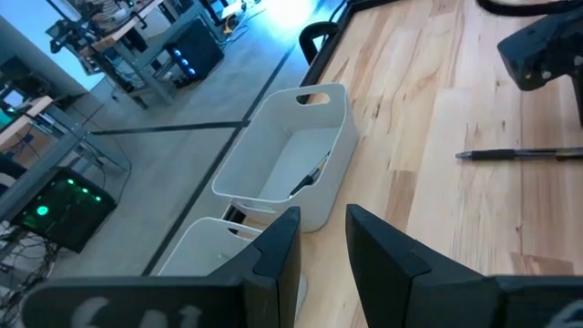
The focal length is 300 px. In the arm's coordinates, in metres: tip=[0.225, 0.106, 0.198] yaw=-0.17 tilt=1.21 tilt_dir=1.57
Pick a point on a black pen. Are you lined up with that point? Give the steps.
Black pen: at (561, 154)
Where the gripper would land if it went straight down: below the image
Gap right in the image ≈ 0.189 m
Gap up in the image ≈ 0.153 m
Image right, in the arm's axes = (cos(yaw), sin(yaw)) = (cos(-0.17), sin(-0.17)) = (0.986, -0.169)
Image up, in the arm's axes = (-sin(yaw), cos(yaw)) = (0.169, 0.986)
Move = gap right × image right + gap up × image up = 0.189 × (0.986, -0.169) + 0.153 × (0.169, 0.986) = (0.212, 0.119) m
New position = tip + move = (0.225, 0.106) + (0.212, 0.119) = (0.437, 0.225) m
Distance to move = √(0.212² + 0.119²) = 0.243 m
Lined up (within 0.02 m)? 0.243 ≥ 0.02, so no
